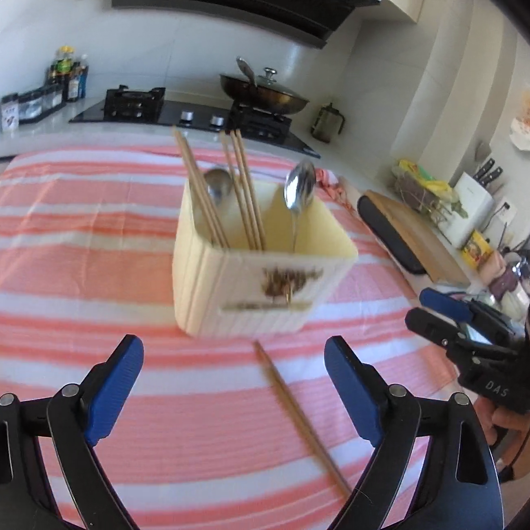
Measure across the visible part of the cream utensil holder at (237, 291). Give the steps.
Real span ~ 17.2 cm
Opposite edges: (262, 182), (267, 333)
Apparent span = sqrt((267 - 262)**2 + (333 - 182)**2) = 151 px
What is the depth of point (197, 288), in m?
0.21
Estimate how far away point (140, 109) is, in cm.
63.3
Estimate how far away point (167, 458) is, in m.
0.17
